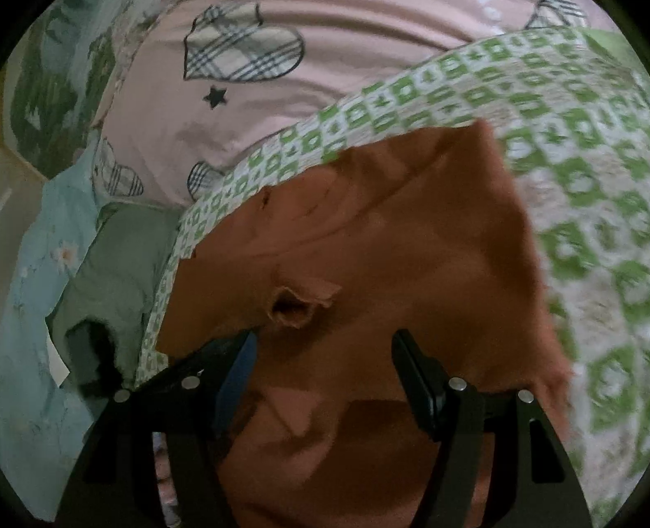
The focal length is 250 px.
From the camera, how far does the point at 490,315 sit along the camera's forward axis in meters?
0.125

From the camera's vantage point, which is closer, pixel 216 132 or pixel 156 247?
pixel 216 132

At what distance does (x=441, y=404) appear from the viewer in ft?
0.218

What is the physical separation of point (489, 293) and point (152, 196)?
0.736 metres

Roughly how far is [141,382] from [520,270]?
0.679 meters

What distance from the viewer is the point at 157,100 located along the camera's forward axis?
0.323 meters

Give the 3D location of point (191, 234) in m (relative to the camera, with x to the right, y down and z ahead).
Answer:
(-0.298, -0.066, 0.510)

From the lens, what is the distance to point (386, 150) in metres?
0.239

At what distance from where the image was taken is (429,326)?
15.4 centimetres

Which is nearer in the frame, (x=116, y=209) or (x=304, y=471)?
(x=304, y=471)

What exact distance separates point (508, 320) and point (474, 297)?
0.097 feet

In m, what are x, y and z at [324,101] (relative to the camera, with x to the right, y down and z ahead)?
(-0.001, -0.272, 0.363)

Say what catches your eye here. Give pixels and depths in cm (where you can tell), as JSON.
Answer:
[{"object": "patterned cloth", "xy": [572, 161]}, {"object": "pale green garment", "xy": [115, 260], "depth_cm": 49.1}]

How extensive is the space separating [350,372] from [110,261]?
65.8 centimetres

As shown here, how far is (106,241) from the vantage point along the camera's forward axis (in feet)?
1.660

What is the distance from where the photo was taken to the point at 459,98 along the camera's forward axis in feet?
0.690

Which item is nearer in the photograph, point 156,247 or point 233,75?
point 233,75

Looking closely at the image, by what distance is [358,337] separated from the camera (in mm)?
183
